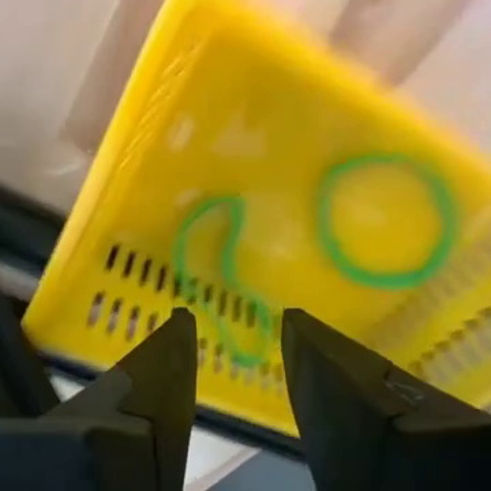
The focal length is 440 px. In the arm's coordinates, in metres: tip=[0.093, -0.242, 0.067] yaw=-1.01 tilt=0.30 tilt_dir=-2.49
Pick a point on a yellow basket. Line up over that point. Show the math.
Yellow basket: pixel (307, 233)
Going straight down, the gripper lands at: (222, 182)
Gap right in the picture ≈ 0.036 m
Gap up in the picture ≈ -0.022 m
Picture right, in the arm's axes = (cos(yaw), sin(yaw)) = (cos(-1.01), sin(-1.01)) = (0.532, -0.847)
Picture up, in the arm's axes = (-sin(yaw), cos(yaw)) = (0.847, 0.532)
Move = gap right × picture right + gap up × picture up = 0.036 × (0.532, -0.847) + (-0.022) × (0.847, 0.532) = (0.001, -0.042) m
Target = tip + move = (0.093, -0.242) + (0.001, -0.042) = (0.094, -0.284) m
Length of the move = √(0.001² + (-0.042)²) = 0.042 m
Lined up before moving (within 0.02 m)? 0.042 ≥ 0.02, so no
